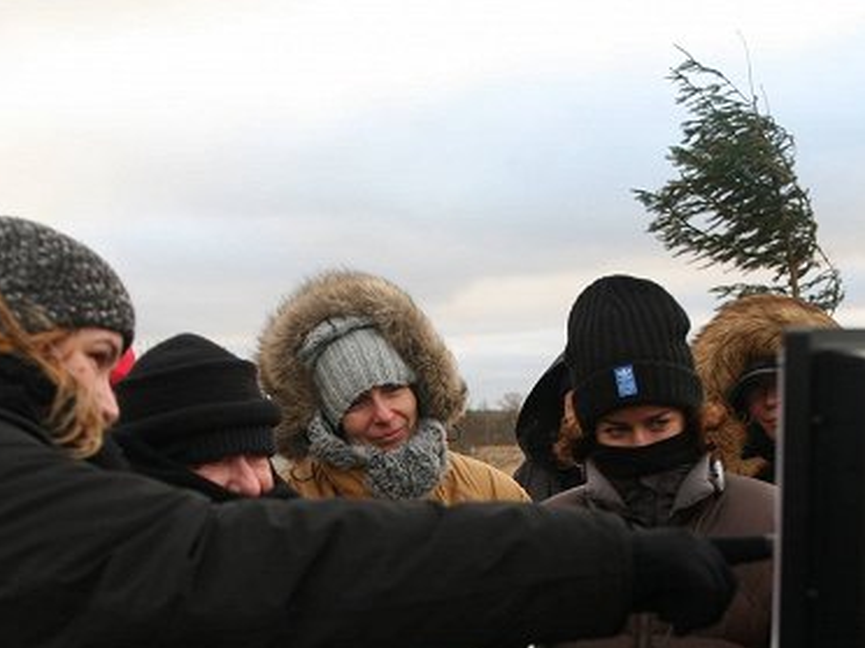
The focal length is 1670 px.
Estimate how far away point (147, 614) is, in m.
1.555
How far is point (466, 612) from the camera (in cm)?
159.7
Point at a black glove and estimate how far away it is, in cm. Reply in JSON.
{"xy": [680, 577], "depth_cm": 163.5}
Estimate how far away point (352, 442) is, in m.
2.868
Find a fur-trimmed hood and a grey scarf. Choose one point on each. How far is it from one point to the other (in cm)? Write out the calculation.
Fur-trimmed hood: at (384, 319), depth ≈ 288.5 cm
Grey scarf: at (387, 465), depth ≈ 281.1 cm
Gap in the image plane ≈ 25.5 cm
Depth gap = 288.5 − 281.1 = 7.4 cm
Distance = √(gap in the image plane² + depth gap²) = √(25.5² + 7.4²) = 26.6 cm
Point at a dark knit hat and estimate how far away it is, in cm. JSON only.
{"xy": [45, 275], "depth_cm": 179.6}
